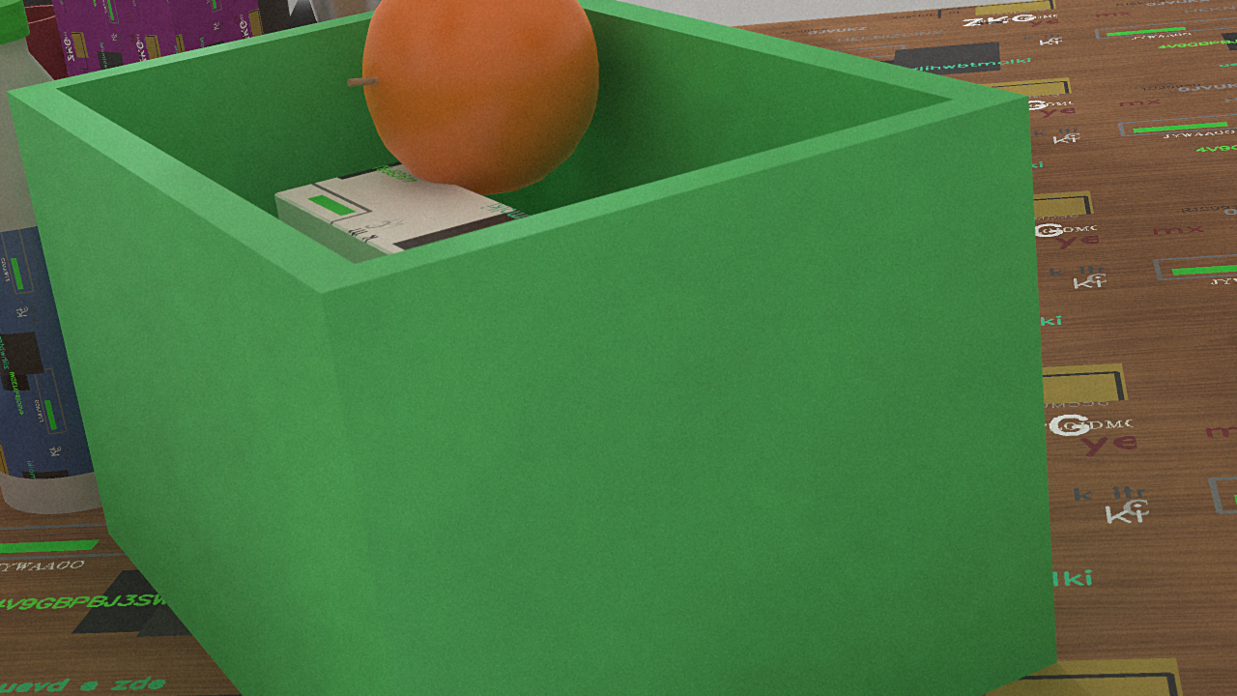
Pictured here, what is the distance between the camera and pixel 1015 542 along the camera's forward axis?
1.882 feet

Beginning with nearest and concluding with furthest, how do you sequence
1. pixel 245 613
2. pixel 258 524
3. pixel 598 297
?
1. pixel 598 297
2. pixel 258 524
3. pixel 245 613

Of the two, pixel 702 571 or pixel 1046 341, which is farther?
pixel 1046 341

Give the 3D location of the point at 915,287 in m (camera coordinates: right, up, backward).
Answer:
(0.078, 0.016, -0.533)

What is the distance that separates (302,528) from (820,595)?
0.138m

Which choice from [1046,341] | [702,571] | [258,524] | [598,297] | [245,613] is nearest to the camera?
[598,297]

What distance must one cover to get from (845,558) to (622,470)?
0.078m

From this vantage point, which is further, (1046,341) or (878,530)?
(1046,341)

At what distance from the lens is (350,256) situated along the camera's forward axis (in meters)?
0.649

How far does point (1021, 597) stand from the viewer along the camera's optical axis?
581mm

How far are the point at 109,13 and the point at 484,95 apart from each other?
0.514 metres

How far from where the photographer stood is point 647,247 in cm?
48.9

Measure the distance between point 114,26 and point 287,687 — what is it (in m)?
0.616

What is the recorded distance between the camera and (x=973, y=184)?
53.3cm

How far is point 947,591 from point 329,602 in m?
0.172

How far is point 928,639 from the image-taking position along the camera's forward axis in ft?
1.860

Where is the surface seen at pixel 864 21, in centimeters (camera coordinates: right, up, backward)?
(17.2, 22.8, -142.3)

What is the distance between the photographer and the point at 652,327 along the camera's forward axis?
49.6 cm

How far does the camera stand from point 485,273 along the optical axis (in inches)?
18.49

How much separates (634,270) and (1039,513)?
15.8 centimetres

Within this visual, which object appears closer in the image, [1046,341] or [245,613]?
[245,613]

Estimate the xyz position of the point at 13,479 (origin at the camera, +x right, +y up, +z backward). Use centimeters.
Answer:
(-23.4, -5.1, -78.7)

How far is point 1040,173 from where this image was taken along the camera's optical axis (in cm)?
104.2
